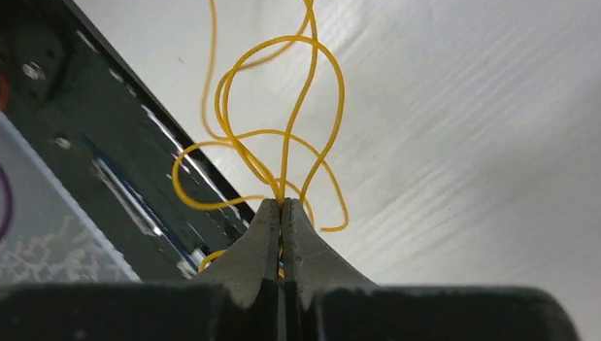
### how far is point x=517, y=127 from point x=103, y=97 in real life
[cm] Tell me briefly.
Just about 25.0 centimeters.

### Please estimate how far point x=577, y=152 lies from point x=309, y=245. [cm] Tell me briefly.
Estimated: 14.4 centimeters.

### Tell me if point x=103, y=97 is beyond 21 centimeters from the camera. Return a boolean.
true

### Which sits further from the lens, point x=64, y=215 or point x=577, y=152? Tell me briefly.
Point x=64, y=215, it's more distant.

